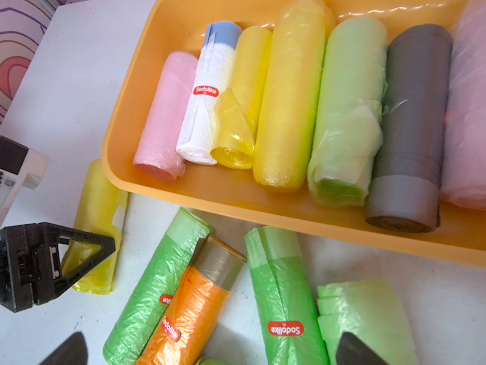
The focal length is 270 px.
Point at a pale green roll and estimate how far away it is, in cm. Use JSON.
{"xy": [348, 118], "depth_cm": 20.0}
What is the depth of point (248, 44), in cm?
27.4
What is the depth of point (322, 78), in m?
0.235
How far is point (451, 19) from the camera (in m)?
0.236
